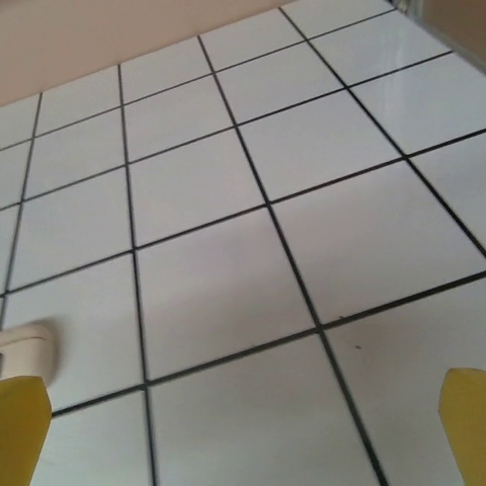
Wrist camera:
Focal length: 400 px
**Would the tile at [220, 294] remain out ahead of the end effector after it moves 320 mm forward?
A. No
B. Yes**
A

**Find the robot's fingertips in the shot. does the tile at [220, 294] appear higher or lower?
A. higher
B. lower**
A

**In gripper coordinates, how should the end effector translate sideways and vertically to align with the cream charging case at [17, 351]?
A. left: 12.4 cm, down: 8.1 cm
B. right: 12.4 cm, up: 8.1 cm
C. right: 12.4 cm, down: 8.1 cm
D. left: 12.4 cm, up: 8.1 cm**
A

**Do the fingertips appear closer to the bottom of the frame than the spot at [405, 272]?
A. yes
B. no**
A

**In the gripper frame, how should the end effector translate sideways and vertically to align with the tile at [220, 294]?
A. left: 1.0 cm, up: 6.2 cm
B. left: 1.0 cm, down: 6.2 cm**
B

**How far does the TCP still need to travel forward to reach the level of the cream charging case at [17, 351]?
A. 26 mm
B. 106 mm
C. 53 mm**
B

